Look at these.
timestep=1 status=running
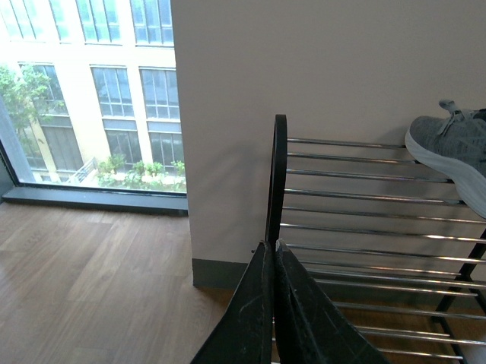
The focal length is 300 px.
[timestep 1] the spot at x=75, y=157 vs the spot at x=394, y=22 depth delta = 69.1 cm.
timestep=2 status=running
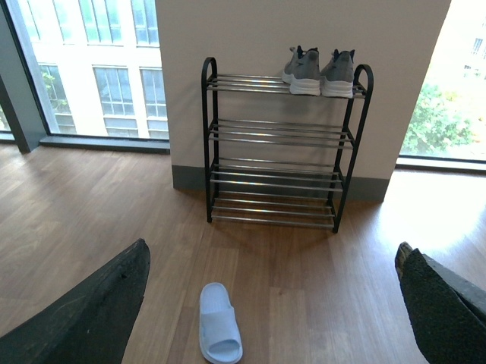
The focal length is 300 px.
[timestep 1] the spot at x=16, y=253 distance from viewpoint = 95.1 cm.
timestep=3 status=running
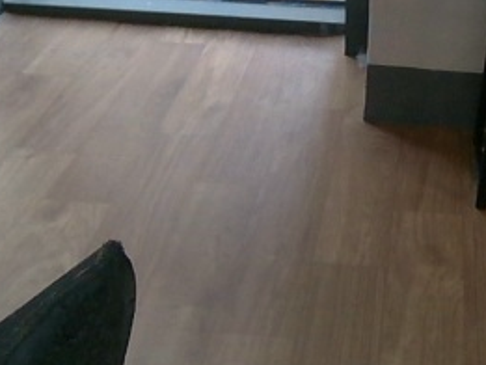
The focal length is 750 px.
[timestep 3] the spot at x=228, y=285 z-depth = 95.5 cm.
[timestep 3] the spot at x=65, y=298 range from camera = 9.1 cm.
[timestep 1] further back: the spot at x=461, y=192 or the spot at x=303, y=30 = The spot at x=303, y=30.
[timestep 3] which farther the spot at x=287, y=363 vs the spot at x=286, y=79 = The spot at x=286, y=79.
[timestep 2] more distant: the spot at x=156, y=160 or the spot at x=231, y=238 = The spot at x=156, y=160.
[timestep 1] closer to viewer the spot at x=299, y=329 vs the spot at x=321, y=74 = The spot at x=299, y=329.
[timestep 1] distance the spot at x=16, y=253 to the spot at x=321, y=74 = 104.0 cm.
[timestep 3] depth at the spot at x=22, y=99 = 138.4 cm.
